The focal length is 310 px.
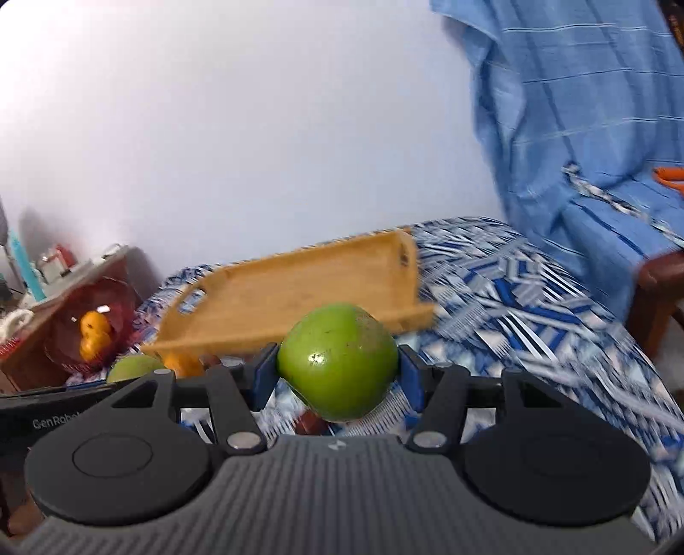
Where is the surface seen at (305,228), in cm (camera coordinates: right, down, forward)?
(-7.6, -9.9, 72.2)

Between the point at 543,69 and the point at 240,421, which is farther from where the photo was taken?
the point at 543,69

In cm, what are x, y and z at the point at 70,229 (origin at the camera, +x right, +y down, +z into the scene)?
(-88.0, -13.8, 76.5)

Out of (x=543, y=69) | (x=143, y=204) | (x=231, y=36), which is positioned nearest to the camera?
(x=543, y=69)

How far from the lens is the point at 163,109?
0.611m

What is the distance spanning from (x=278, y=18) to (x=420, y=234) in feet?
1.813

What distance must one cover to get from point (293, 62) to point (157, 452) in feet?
2.306

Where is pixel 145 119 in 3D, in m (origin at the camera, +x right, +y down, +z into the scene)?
(-0.481, -0.380, 0.622)

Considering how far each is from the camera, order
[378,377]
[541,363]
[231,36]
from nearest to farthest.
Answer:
1. [378,377]
2. [541,363]
3. [231,36]

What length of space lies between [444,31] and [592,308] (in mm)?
599

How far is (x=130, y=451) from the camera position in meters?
0.044

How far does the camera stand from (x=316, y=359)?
113 millimetres

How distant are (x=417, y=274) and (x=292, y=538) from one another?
0.323m

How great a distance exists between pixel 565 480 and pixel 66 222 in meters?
1.195

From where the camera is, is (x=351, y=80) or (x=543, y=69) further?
(x=351, y=80)

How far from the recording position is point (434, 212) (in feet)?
2.238

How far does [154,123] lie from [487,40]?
2.464 feet

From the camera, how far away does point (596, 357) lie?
0.660 feet

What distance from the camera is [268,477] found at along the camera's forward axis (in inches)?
1.82

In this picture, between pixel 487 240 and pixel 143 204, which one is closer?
pixel 487 240

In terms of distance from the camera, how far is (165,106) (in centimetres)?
60.8

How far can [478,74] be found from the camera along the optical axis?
0.471 m

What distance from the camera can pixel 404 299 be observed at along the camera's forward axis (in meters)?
0.326
